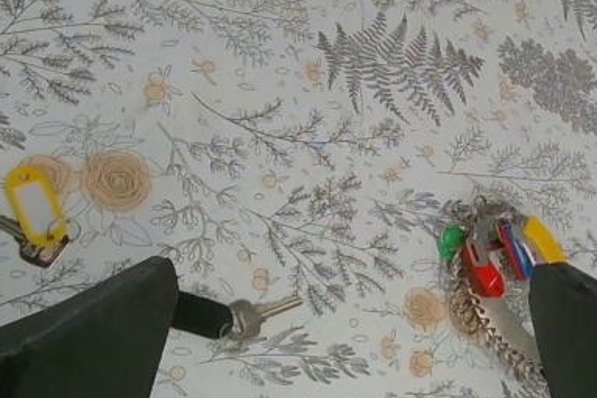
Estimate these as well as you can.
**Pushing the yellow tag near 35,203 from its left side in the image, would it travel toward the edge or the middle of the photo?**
The middle

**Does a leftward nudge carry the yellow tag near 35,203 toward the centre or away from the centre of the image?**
Away from the centre

